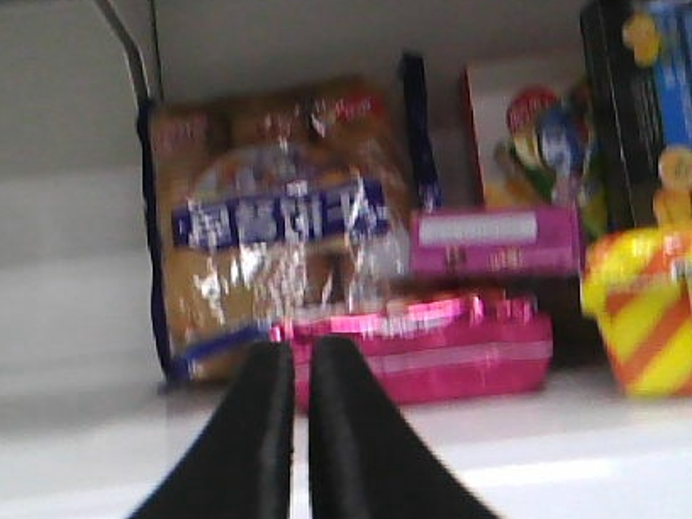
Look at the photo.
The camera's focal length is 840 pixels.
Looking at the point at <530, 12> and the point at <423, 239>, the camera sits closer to the point at <423, 239>.
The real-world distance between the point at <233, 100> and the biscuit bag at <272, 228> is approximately 10.0 cm.
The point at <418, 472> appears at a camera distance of 8.3 cm.
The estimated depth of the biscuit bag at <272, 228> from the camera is 53.0 cm.
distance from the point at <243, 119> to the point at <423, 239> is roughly 17.9 cm
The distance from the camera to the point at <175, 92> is 60.6 cm.
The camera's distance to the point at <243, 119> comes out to 55.6 cm.
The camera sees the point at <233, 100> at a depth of 56.4 cm.
